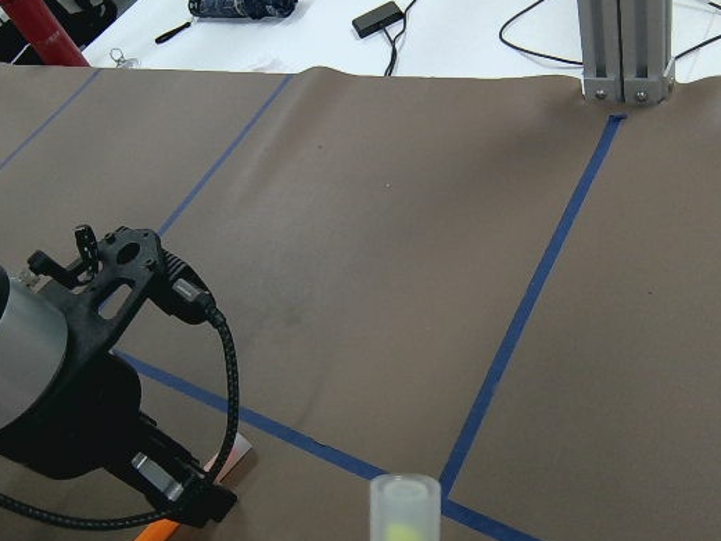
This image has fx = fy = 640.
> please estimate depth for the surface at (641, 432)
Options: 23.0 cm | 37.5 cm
37.5 cm
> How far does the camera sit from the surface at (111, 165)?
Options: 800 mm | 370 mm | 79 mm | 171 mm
800 mm
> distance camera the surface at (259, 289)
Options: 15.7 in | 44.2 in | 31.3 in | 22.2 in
22.2 in
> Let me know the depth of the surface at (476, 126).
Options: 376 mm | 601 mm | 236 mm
601 mm
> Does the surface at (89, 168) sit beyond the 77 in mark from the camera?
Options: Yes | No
No
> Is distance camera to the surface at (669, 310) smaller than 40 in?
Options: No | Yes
Yes
